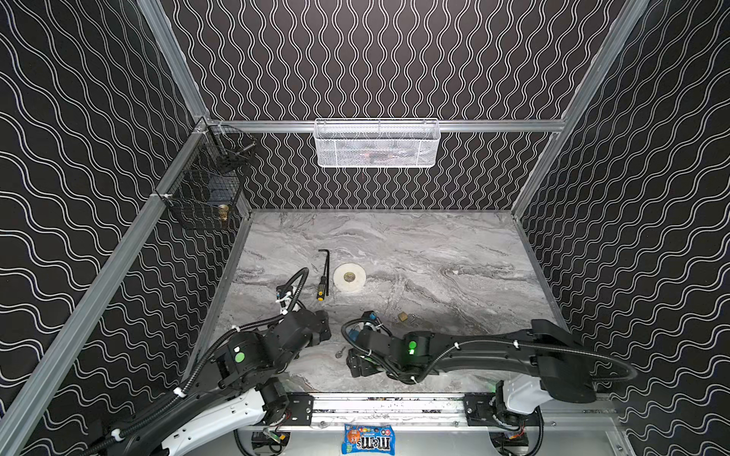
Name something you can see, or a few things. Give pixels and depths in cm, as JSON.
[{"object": "aluminium base rail", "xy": [341, 409], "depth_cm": 77.1}, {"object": "white tape roll", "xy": [360, 277], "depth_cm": 101.1}]
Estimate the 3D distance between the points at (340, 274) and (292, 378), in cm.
36.2
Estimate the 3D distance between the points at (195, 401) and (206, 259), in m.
0.628
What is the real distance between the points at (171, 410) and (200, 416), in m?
0.148
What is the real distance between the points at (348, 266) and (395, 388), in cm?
43.5
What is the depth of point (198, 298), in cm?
92.8
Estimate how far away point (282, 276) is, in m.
1.024
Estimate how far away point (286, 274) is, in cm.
102.9
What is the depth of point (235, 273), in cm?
103.3
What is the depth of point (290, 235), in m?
1.139
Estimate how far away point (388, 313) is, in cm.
93.5
